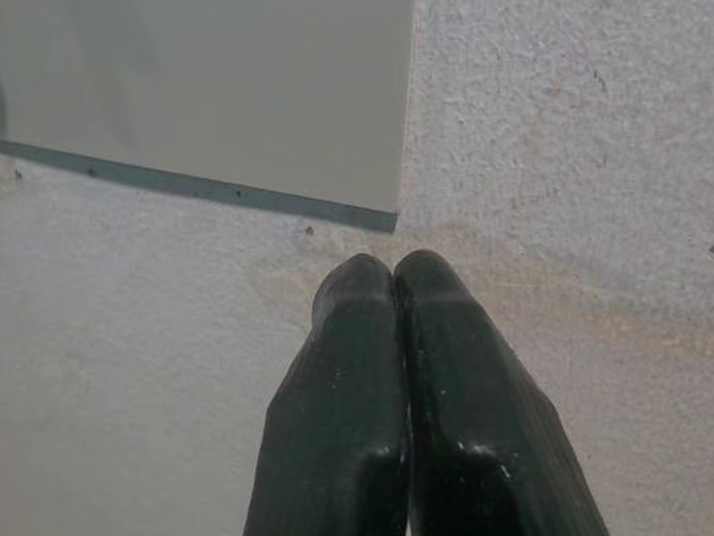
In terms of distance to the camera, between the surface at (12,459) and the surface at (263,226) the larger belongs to the surface at (12,459).
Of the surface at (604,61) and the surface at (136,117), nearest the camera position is the surface at (604,61).
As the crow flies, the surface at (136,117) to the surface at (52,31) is 1.8 in.
